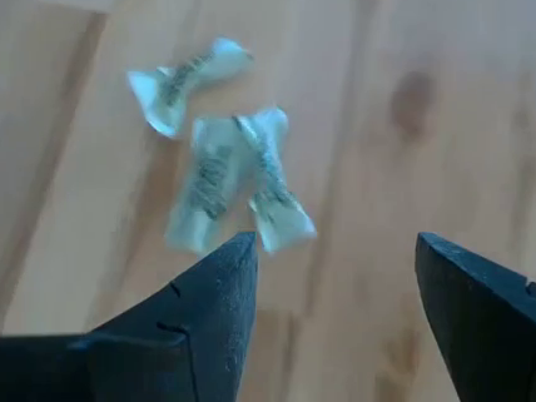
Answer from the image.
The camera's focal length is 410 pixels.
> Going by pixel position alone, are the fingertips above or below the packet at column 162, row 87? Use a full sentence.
In the image, the fingertips are below the packet at column 162, row 87.
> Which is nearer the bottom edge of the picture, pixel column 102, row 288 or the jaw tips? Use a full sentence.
Pixel column 102, row 288 is nearer the bottom of the picture than the jaw tips.
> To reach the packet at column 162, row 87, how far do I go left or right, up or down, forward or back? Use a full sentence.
The gripper-frame move from the fingertips to the packet at column 162, row 87 is 7.3 centimeters to the left, 3.0 centimeters up and 9.1 centimeters forward.
